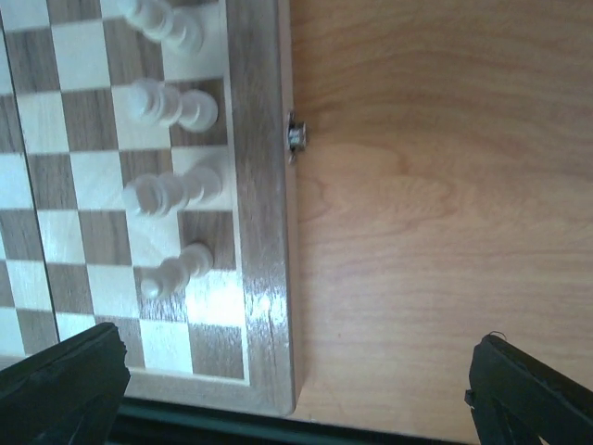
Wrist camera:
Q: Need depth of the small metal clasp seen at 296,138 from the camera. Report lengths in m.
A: It's roughly 0.172m from the lens.
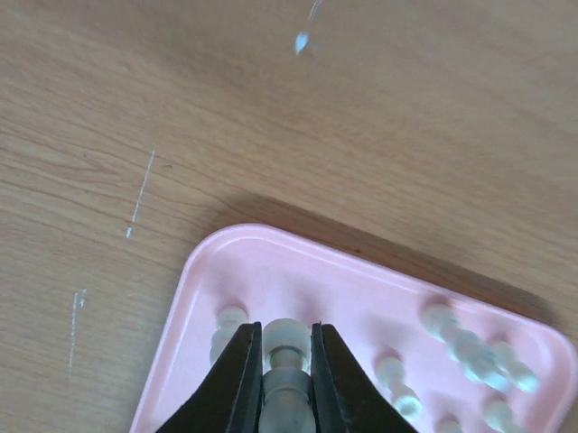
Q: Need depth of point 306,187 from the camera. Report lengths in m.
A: It's roughly 0.179m from the lens.
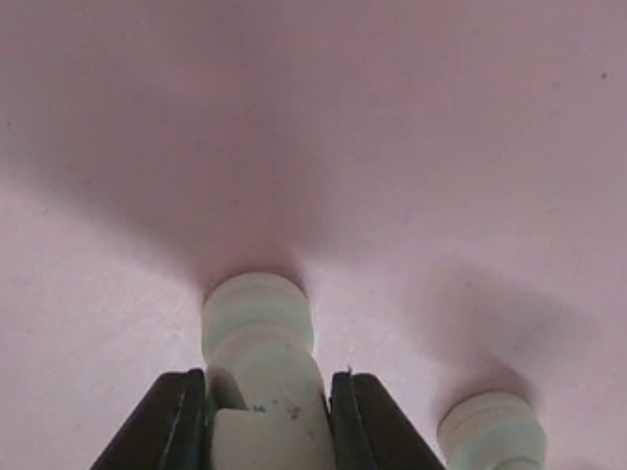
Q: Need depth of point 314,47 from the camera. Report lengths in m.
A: It's roughly 0.095m from the lens.
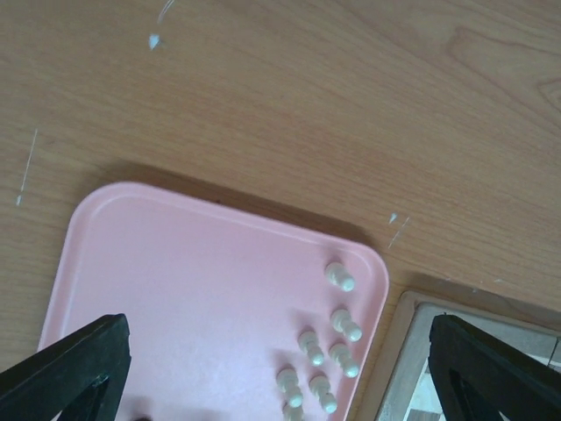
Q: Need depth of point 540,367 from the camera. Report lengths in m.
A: It's roughly 0.063m from the lens.
